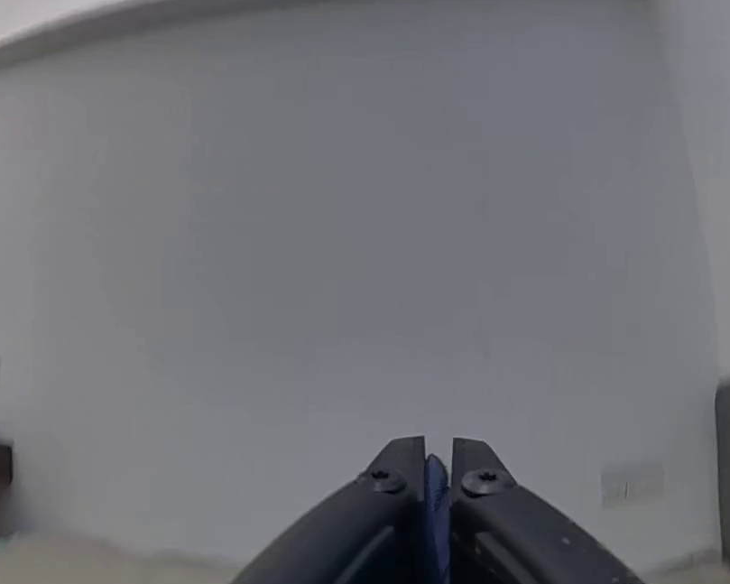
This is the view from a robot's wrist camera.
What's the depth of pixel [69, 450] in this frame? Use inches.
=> 60.3
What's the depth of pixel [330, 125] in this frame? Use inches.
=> 61.9
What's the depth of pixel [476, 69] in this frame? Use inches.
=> 59.7
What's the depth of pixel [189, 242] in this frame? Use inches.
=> 62.4
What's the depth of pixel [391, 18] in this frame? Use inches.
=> 63.6
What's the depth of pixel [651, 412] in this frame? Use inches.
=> 48.0
